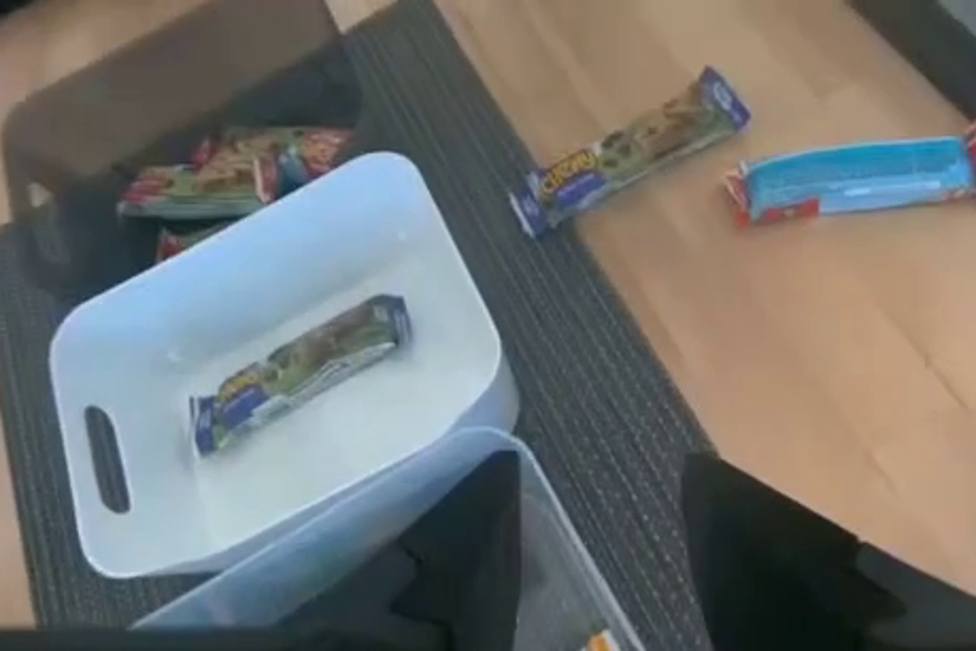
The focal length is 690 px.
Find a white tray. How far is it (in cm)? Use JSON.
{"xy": [364, 239], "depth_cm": 36.7}
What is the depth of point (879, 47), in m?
0.386
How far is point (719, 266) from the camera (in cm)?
36.3
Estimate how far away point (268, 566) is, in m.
0.289
